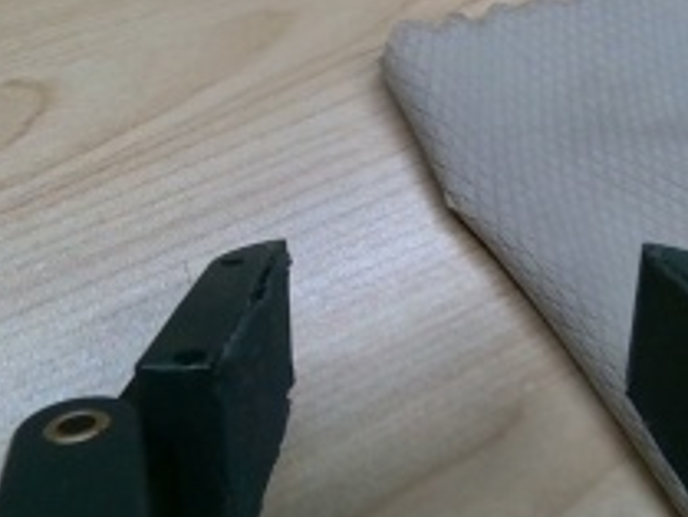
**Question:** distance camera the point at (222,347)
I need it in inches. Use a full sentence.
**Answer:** Seen from the camera, the point at (222,347) lies at a depth of 3 in.

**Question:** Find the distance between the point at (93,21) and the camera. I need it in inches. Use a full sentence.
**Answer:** The point at (93,21) is at a depth of 6 in.

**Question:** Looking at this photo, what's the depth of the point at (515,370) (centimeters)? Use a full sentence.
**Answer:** The point at (515,370) lies at roughly 12 cm from the camera.

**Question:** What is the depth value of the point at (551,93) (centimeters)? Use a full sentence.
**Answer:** The camera is separated from the point at (551,93) by 15 cm.

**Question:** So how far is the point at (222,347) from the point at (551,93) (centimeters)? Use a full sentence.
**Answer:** The straight-line distance between the point at (222,347) and the point at (551,93) is 11 cm.

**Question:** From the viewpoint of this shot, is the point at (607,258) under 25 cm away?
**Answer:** Yes

